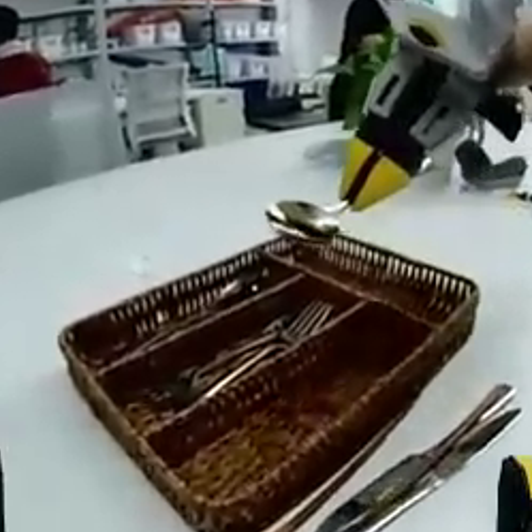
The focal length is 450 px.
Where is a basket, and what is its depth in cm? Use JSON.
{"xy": [233, 456], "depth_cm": 31.1}
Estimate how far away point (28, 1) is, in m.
3.979
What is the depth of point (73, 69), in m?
4.482
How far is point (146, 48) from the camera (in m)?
4.725
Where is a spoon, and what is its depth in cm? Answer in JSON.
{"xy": [308, 221], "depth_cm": 29.3}
